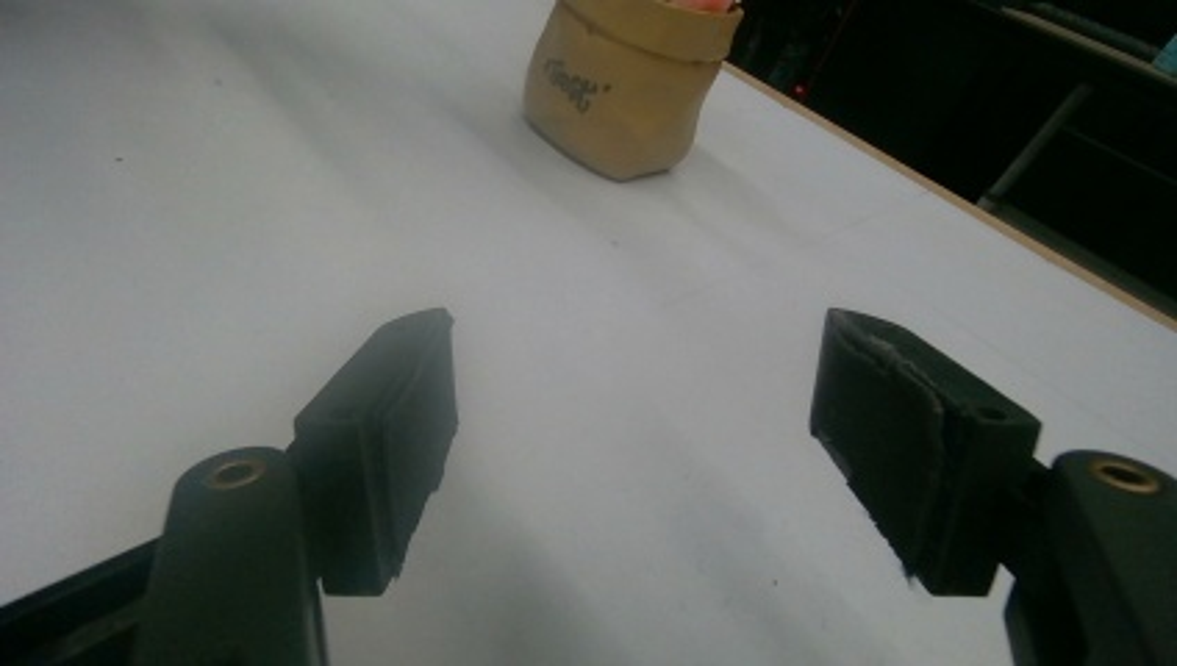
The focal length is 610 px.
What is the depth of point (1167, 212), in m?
1.243
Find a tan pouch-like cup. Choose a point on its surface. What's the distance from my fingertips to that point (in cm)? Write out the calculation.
Where the fingertips would meet: at (635, 367), depth: about 11.2 cm
Tan pouch-like cup: at (625, 59), depth: about 24.2 cm
Forward = object depth - fingertip depth = 24.2 - 11.2 = 13.0 cm
Right of the fingertips: about 0.7 cm
Down from the fingertips: about -11.6 cm
Straight-line distance = sqrt(forward^2 + right^2 + down^2) = sqrt(13.0^2 + 0.7^2 + (-11.6)^2) = 17.4 cm
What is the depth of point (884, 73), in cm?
162.7
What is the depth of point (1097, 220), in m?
1.320
